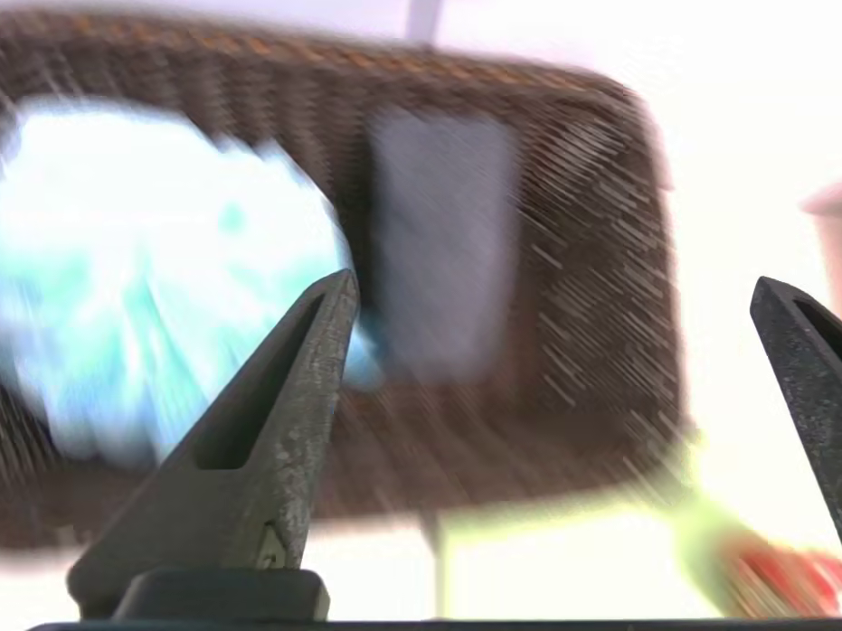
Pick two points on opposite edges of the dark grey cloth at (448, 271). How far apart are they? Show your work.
Real size ≈ 13.6 cm
Opposite edges: (443, 117), (452, 381)
Apparent size = √((452 − 443)² + (381 − 117)²) = 264 px
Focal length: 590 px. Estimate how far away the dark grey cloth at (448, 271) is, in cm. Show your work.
Distance = focal length × real size ÷ apparent size = 590 × 13.6 ÷ 264 = 30.4 cm
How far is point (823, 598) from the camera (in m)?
0.267
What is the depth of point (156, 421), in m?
0.206
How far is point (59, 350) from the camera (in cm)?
19.8
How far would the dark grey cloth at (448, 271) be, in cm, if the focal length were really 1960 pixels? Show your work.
Distance = focal length × real size ÷ apparent size = 1960 × 13.6 ÷ 264 = 101.0 cm
